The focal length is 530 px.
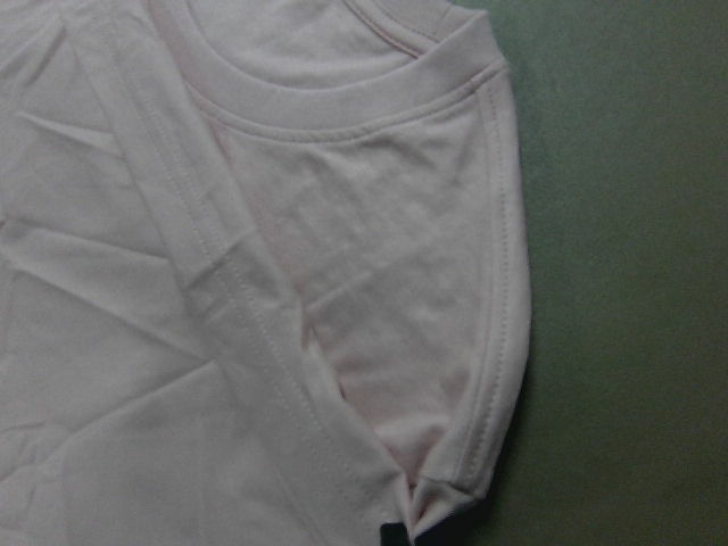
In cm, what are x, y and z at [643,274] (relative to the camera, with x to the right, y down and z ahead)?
(8.4, 0.1, 15.9)

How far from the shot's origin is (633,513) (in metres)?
0.148

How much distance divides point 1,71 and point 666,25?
0.260 meters

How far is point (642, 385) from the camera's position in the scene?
15.3 centimetres

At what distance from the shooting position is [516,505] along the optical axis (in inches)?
6.07

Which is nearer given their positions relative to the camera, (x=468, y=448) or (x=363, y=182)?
(x=468, y=448)

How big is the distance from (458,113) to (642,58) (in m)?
0.061

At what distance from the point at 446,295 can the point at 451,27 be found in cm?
9.5

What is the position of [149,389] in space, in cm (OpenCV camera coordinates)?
(-7.5, 4.1, 18.4)

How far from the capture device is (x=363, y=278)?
176 millimetres

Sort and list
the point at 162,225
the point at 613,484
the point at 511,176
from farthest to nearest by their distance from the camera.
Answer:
the point at 162,225 > the point at 511,176 > the point at 613,484

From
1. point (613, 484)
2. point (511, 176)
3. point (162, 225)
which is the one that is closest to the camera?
point (613, 484)

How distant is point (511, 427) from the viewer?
0.158 meters

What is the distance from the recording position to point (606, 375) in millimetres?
156

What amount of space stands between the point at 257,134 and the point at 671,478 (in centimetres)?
17.3

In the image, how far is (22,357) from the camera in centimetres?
19.6

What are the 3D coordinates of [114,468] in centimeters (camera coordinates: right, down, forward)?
(-8.6, 6.8, 18.1)

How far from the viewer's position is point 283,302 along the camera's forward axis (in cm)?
17.9

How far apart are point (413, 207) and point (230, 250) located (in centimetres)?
6.5

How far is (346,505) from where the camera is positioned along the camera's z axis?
0.161m

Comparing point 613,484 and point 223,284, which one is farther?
point 223,284

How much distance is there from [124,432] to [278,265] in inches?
3.11

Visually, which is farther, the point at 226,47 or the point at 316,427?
the point at 226,47
